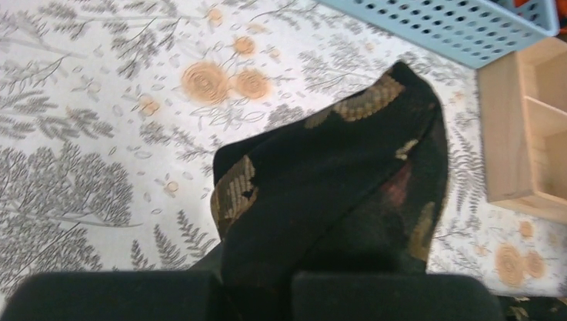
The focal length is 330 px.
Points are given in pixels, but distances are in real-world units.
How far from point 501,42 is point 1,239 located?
487 mm

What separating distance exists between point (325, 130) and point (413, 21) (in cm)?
34.4

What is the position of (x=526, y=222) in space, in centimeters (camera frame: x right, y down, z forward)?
(28.4, 7.3, 38.9)

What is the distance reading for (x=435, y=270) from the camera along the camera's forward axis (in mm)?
319

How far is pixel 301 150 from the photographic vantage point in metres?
0.078

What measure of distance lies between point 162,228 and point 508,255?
1.185 feet

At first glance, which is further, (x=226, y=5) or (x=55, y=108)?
(x=226, y=5)

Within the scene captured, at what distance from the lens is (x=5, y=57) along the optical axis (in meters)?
0.225

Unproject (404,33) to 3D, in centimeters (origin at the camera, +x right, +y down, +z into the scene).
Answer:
(13.7, -14.4, 38.1)

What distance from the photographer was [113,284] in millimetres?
32

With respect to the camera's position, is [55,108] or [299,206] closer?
[299,206]

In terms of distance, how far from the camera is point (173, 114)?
0.261 meters

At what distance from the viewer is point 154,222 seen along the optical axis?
0.233 meters

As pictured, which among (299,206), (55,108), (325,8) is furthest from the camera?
(325,8)

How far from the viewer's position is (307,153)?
7.6cm

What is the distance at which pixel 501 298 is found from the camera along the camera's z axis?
1.069ft

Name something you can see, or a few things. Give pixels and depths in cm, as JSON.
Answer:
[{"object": "fabric", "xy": [345, 182], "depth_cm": 6.6}]
